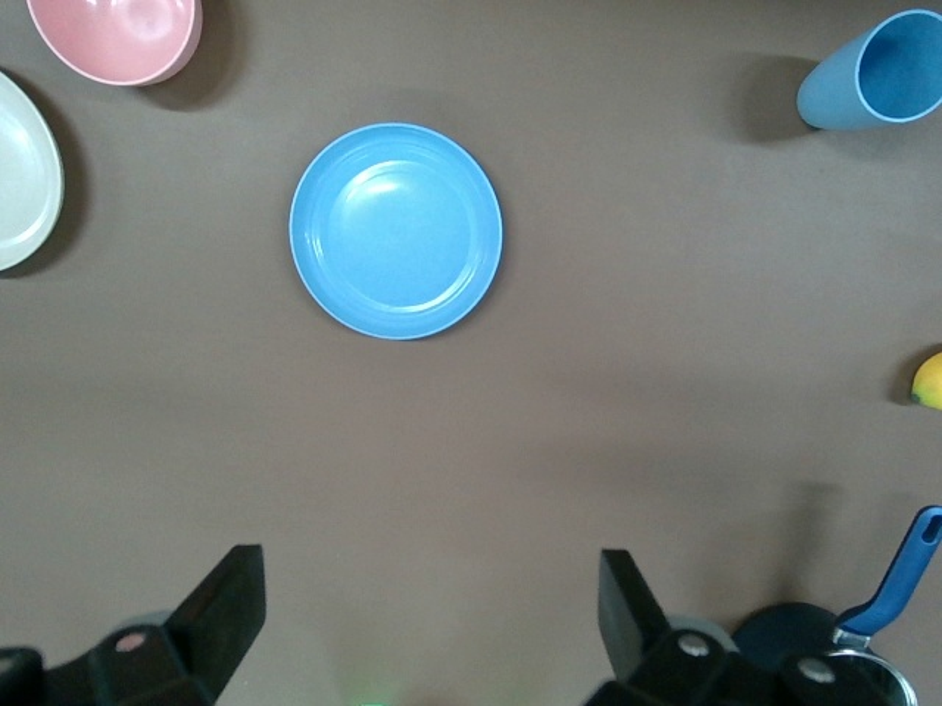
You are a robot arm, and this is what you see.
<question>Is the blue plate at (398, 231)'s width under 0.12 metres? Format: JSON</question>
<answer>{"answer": false}</answer>
